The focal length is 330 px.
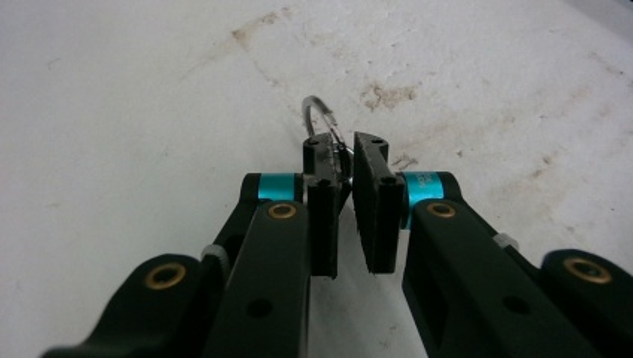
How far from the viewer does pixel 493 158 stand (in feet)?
0.39

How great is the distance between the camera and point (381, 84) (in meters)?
0.14

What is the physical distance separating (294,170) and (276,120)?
2.4cm

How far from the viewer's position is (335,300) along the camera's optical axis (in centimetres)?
10.0

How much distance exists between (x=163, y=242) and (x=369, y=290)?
0.07m

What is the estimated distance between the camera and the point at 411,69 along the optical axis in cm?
13.7

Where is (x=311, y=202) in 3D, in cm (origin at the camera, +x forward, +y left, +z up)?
(7.9, 0.1, -0.6)

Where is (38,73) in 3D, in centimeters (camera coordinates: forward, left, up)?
(14.7, 12.7, 4.8)

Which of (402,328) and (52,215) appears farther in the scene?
(52,215)

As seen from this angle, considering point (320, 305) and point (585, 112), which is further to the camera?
point (585, 112)

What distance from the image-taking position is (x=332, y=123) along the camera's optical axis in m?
0.12

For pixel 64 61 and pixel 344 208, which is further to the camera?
pixel 64 61

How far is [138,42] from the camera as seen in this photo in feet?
0.50

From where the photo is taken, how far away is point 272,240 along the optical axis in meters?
0.06

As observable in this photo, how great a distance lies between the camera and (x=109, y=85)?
14.2cm

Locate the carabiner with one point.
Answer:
(321, 121)

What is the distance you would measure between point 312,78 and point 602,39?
12.6cm

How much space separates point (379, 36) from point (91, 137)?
5.12 inches
